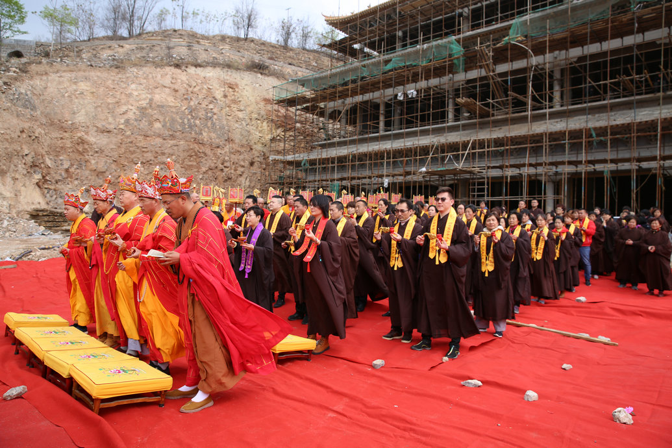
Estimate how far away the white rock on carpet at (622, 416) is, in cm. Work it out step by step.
Edges: (612, 416), (632, 416)
True size ≈ 16.2 cm
Size in the image = 632 − 612 = 20 px
Focal length ≈ 420 px
Depth = focal length × true size / size in the image = 420 × 16.2 / 20 = 340.2 cm
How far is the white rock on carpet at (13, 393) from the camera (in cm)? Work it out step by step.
Edges: (2, 396), (27, 389)
True size ≈ 22.7 cm
Size in the image = √((27 − 2)² + (396 − 389)²) = 26 px
Depth = focal length × true size / size in the image = 420 × 22.7 / 26 = 366.7 cm
